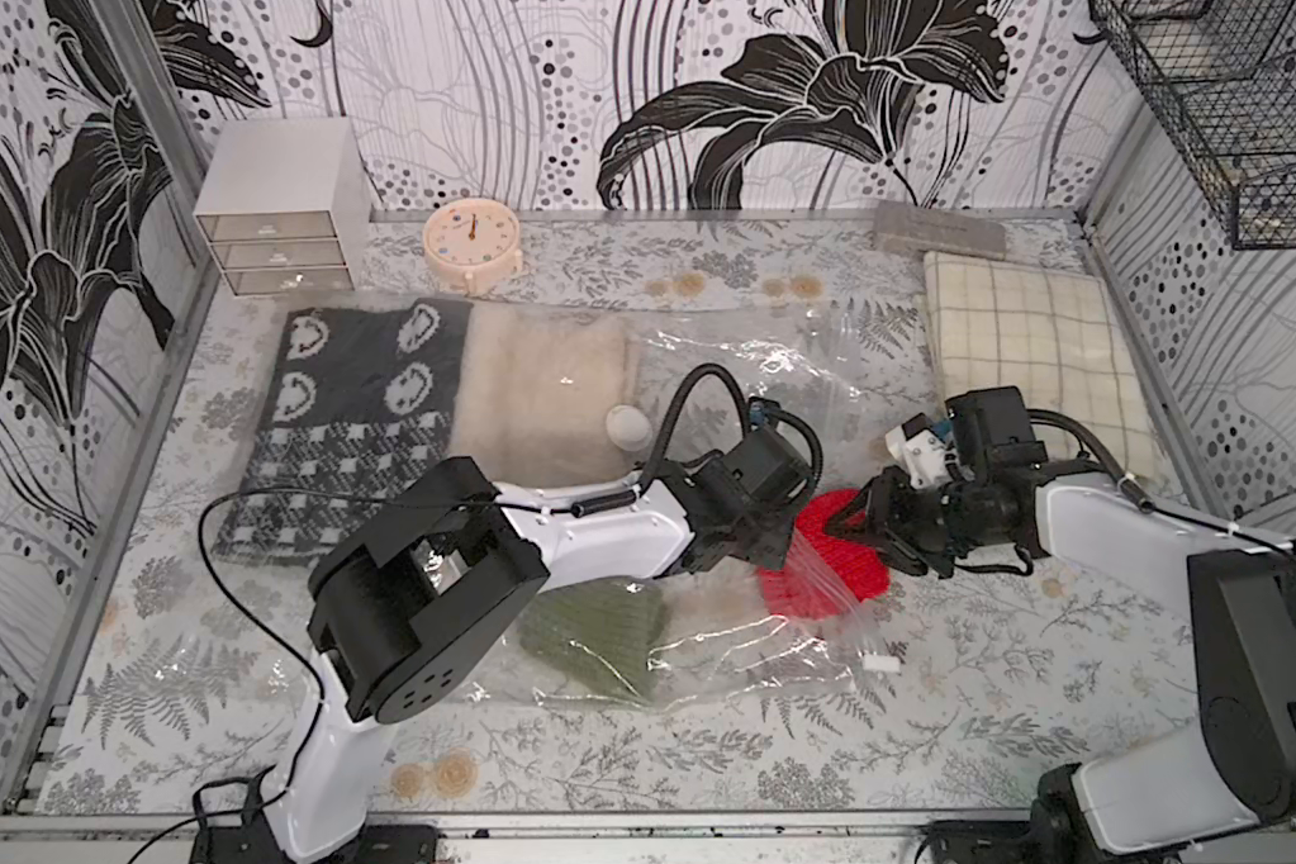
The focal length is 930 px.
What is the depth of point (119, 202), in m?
1.057
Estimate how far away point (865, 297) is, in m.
1.148
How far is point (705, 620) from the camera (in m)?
0.892
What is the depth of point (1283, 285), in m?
0.936
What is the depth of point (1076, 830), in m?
0.659
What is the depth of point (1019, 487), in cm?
68.5
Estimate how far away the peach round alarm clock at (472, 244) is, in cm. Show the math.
Actual size ≈ 12.2 cm
Endpoints: (423, 244), (520, 244)
Apparent size = 520 − 423 = 97 px
Distance from the camera = focal length × actual size / apparent size = 930 × 12.2 / 97 = 117.0 cm
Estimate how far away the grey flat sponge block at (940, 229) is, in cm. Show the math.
Actual size ≈ 17.0 cm
Endpoints: (873, 222), (1007, 236)
Apparent size = √((1007 − 873)² + (236 − 222)²) = 135 px
Distance from the camera = focal length × actual size / apparent size = 930 × 17.0 / 135 = 117.1 cm
